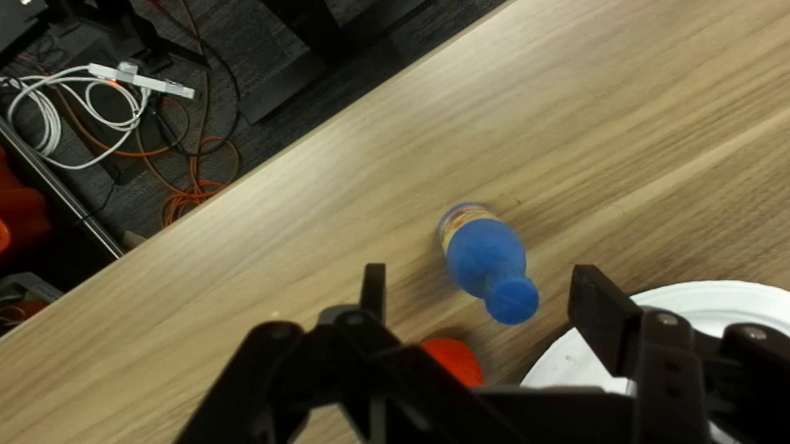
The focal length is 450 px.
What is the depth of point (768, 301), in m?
0.235
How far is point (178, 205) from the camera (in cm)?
134.9
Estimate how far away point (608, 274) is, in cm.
25.5
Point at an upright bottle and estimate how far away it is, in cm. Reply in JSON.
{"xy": [486, 254], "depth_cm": 17.2}
